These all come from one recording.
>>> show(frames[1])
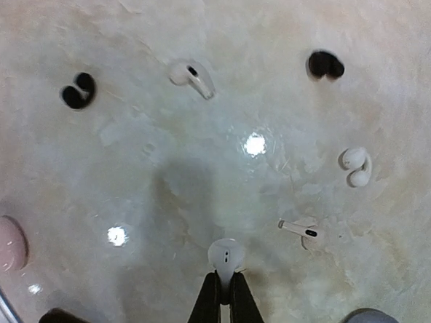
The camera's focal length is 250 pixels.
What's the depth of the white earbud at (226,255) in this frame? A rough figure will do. 92 millimetres from the camera.
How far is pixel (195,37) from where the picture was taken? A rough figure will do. Roughly 163 millimetres.
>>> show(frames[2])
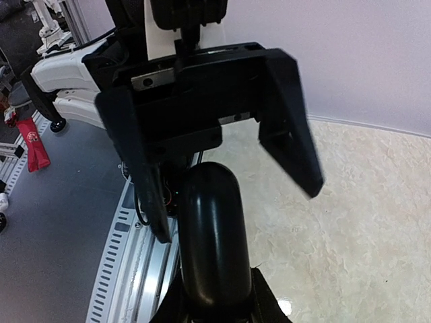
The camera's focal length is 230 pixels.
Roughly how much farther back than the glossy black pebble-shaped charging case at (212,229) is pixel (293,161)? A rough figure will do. About 48 millimetres further away.
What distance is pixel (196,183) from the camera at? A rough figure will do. Around 83 millimetres.
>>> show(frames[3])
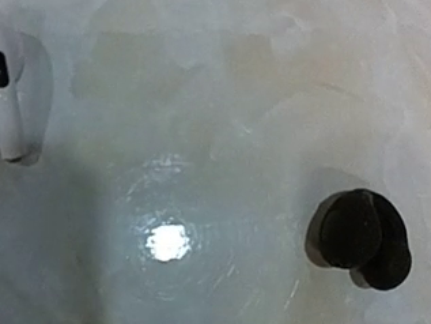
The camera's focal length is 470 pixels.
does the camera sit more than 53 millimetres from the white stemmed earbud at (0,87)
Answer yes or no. yes
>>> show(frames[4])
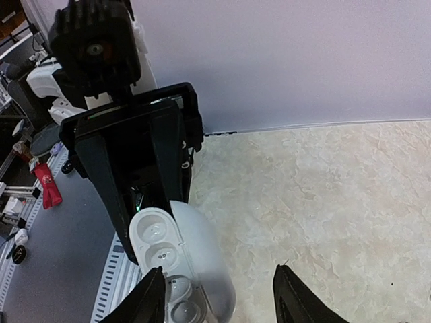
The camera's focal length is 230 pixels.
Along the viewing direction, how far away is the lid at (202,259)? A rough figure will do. Somewhere near 90 millimetres.
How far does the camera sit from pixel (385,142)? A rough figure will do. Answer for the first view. Roughly 157 millimetres from the viewpoint.
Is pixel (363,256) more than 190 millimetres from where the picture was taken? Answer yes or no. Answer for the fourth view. yes
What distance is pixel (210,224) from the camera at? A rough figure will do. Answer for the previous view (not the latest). It's about 106 millimetres away.
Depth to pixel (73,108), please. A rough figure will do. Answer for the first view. Approximately 164 millimetres.
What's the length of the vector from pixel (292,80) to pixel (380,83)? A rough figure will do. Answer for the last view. Best guess: 216 millimetres.
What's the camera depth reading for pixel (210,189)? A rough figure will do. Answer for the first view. I'd say 160 millimetres.
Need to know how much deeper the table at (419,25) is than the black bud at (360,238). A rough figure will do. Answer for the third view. The table at (419,25) is 31 millimetres farther back.
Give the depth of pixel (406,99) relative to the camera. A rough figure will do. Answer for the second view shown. 423 millimetres or so.
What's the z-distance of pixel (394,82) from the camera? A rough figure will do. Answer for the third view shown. About 127 millimetres.
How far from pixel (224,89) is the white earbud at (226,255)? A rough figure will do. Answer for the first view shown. approx 110 millimetres
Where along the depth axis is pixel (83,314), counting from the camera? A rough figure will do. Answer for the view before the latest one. Approximately 96 millimetres.
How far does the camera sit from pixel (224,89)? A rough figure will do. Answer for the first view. I'd say 161 millimetres.
